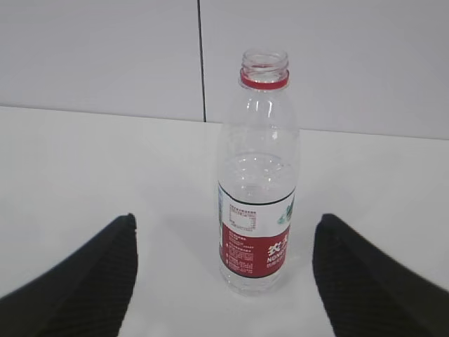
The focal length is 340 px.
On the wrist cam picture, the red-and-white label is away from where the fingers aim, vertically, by 88 millimetres down.
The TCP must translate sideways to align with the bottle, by 27 millimetres to the right.
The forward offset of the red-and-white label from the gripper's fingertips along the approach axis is 117 millimetres.
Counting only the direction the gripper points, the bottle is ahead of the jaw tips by 115 millimetres.
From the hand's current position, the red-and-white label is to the right.
